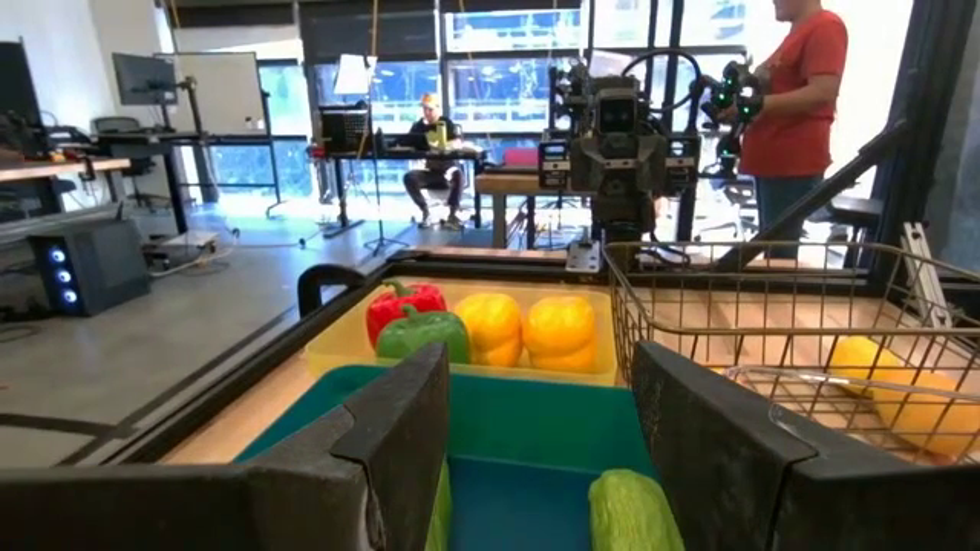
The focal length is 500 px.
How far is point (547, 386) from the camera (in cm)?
36.1
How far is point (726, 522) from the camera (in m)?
0.07
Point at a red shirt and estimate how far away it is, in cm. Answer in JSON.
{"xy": [787, 140], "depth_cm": 196.7}
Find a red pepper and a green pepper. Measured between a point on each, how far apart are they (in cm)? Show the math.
Red pepper: pixel (389, 303), depth ≈ 48.6 cm
Green pepper: pixel (426, 328), depth ≈ 41.9 cm
Gap in the image plane ≈ 4.9 cm
Depth gap = 48.6 - 41.9 = 6.7 cm
Straight-line distance = √(gap in the image plane² + depth gap²) = √(4.9² + 6.7²) = 8.3 cm
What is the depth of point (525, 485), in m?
0.35
